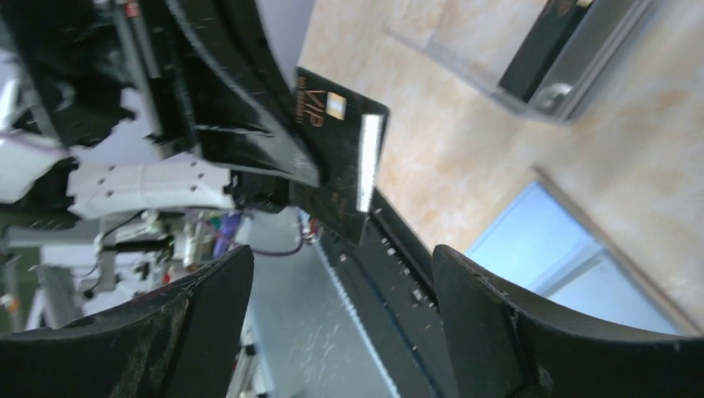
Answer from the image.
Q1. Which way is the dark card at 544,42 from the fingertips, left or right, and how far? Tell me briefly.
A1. Roughly 137 mm right for the dark card at 544,42.

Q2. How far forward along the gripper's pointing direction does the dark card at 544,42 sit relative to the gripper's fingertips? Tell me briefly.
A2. Looks like 162 mm.

